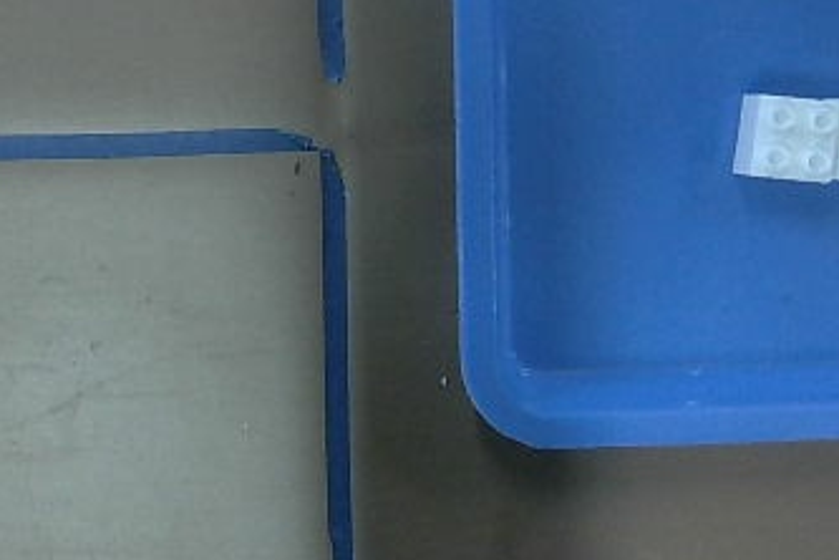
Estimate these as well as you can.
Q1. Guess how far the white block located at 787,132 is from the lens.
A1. 46.1 cm

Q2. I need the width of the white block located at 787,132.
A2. 3.7 cm

